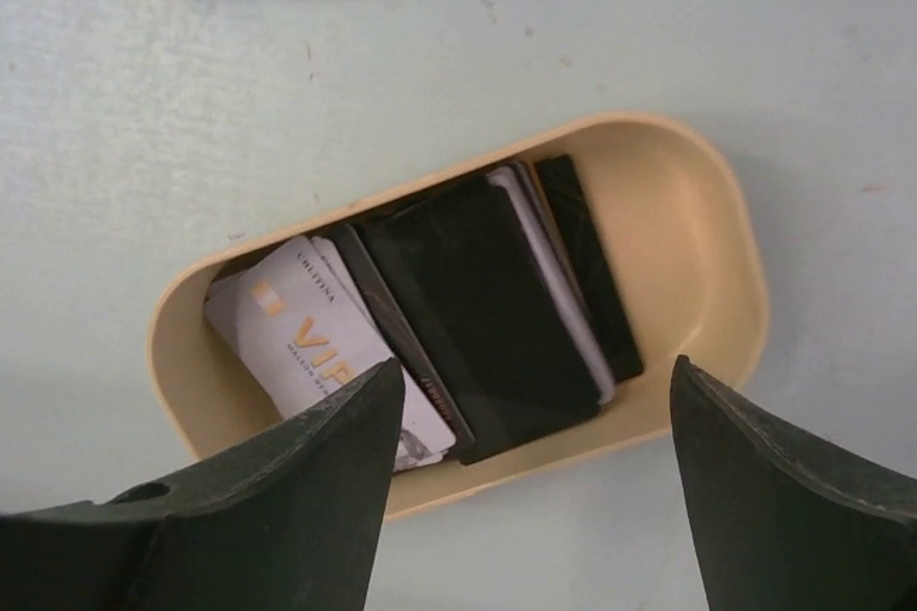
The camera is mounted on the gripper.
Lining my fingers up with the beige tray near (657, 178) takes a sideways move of 4 centimetres to the right.
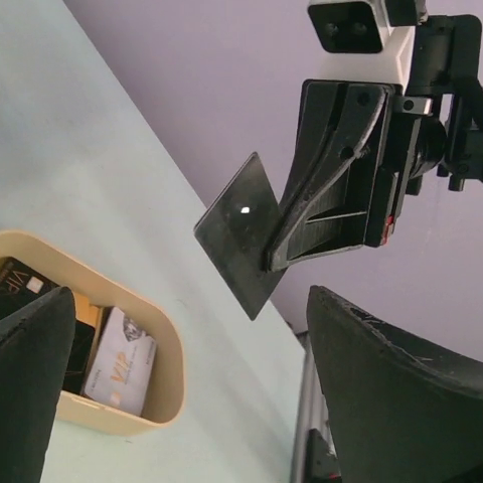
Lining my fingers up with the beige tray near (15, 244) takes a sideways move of 12 centimetres to the left.
